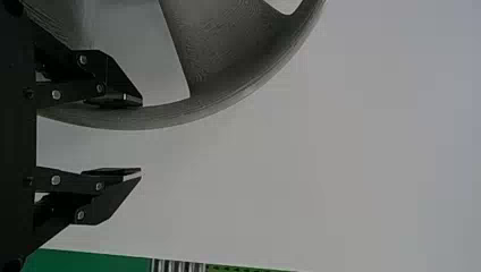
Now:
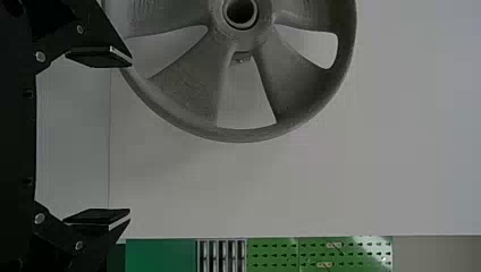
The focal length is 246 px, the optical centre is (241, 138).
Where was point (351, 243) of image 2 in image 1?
hidden
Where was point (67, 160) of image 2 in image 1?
out of view
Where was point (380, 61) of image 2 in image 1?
[385, 14]
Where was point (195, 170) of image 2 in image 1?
[82, 145]
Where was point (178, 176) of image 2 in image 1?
[56, 150]
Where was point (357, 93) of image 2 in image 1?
[341, 59]
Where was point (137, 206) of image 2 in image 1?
out of view
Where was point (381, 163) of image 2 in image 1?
[358, 168]
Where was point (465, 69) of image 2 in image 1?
out of view
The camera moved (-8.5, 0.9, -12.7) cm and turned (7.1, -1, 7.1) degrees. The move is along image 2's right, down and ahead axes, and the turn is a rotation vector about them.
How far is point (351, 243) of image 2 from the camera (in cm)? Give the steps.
Same point in image 1: hidden, so can't triangulate
Estimated depth ≈ 124.5 cm
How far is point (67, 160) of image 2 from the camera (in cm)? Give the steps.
Same point in image 1: out of view, so can't triangulate
Estimated depth ≈ 37.0 cm
